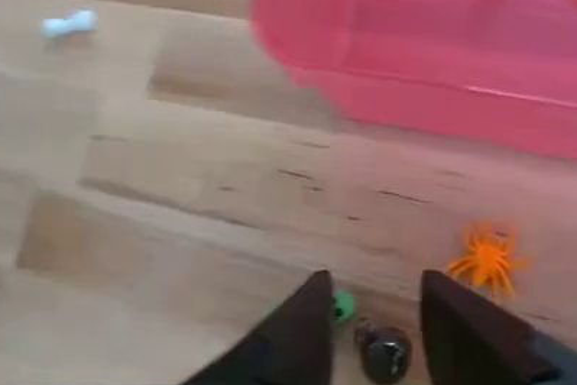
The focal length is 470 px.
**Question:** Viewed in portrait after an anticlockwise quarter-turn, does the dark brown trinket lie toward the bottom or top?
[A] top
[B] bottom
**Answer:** A

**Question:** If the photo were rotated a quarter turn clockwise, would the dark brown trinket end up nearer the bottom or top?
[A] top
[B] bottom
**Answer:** B

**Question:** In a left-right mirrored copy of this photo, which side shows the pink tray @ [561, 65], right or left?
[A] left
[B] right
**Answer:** A

